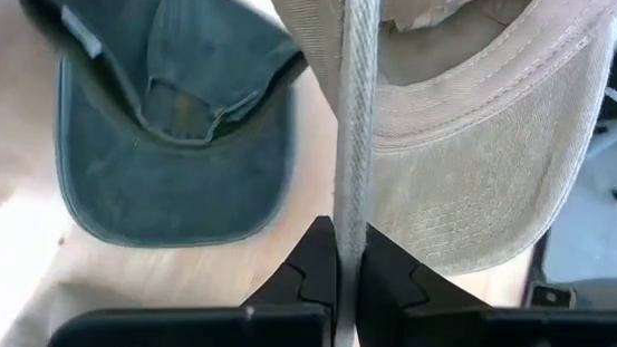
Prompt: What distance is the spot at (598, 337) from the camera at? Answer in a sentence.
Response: In camera coordinates, the spot at (598, 337) has a depth of 3.6 cm.

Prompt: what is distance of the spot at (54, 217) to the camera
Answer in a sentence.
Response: The distance from the camera to the spot at (54, 217) is 26.2 cm.

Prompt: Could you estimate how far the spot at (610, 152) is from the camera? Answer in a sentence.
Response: The distance between the lens and the spot at (610, 152) is 173.1 cm.

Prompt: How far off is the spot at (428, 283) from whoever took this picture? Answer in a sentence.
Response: The spot at (428, 283) lies at roughly 6.6 cm from the camera.

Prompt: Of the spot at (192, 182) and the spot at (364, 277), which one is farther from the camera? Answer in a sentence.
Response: When the spot at (364, 277) and the spot at (192, 182) are compared by camera distance, the farther is the spot at (192, 182).

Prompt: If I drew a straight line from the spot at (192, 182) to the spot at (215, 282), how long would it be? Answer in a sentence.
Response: The estimated distance from the spot at (215, 282) to the spot at (192, 182) is 8.3 cm.

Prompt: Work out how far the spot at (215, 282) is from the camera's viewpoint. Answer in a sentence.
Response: The depth of the spot at (215, 282) is 29.1 cm.

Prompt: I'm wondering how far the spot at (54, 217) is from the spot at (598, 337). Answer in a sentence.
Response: Measured in 3D, the distance from the spot at (598, 337) to the spot at (54, 217) is 31.3 cm.

